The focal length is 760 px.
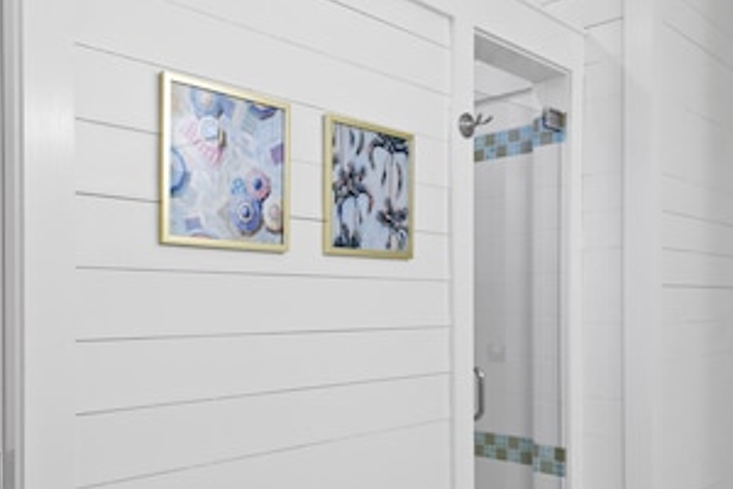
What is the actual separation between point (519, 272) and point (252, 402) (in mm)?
1295

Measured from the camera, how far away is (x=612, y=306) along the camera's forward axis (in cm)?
277

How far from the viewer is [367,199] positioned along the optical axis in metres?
1.95

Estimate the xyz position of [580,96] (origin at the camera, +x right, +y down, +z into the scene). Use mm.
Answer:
(744, -511, 2859)

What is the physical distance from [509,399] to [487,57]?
1.12 m

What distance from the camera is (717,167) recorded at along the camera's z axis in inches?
127

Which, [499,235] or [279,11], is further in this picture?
[499,235]

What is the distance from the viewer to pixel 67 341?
1292 mm

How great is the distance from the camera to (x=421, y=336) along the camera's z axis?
82.8 inches

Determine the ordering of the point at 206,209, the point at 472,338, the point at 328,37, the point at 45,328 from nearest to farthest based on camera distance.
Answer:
the point at 45,328 → the point at 206,209 → the point at 328,37 → the point at 472,338

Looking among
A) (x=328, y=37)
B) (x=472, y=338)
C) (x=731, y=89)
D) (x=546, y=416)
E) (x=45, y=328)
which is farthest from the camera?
(x=731, y=89)

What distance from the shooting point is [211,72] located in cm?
161

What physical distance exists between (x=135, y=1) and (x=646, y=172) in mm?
1874

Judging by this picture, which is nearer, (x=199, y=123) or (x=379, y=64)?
(x=199, y=123)

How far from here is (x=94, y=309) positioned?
4.44ft

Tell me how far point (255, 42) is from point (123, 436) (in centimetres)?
89

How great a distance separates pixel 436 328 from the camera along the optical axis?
216 cm

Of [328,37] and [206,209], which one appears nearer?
[206,209]

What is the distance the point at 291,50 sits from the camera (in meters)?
1.80

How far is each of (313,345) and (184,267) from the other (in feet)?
1.35

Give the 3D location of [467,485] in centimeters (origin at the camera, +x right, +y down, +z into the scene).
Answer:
(29, 71, 221)

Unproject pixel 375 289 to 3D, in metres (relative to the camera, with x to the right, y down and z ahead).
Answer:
(0.02, 0.12, 1.97)

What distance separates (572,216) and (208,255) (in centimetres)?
161
